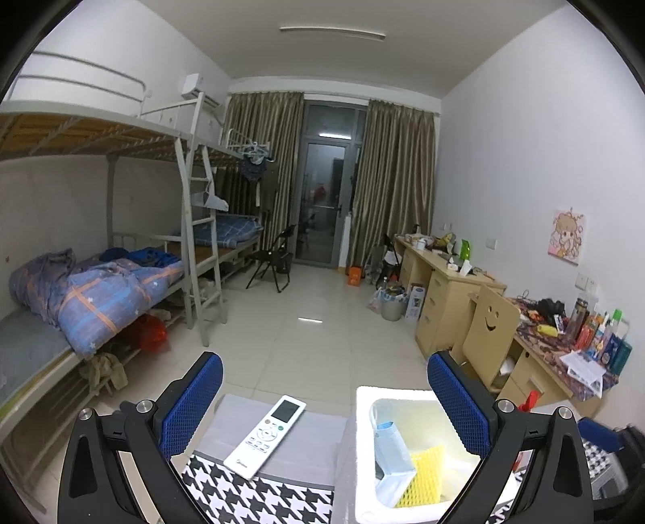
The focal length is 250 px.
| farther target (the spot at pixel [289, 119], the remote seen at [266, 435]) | spot at pixel [289, 119] |
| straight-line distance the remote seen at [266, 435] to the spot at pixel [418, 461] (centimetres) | 24 |
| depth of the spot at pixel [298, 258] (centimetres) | 401 |
